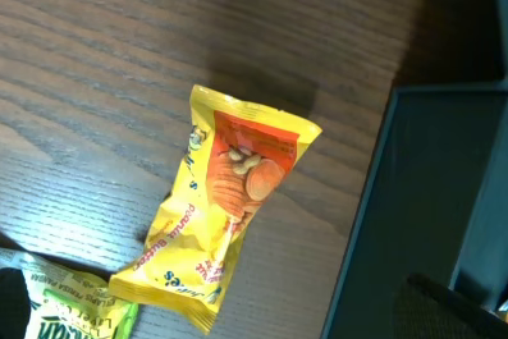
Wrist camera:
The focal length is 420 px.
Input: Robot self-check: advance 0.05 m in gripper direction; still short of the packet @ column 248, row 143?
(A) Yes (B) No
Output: A
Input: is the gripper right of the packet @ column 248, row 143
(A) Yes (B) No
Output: B
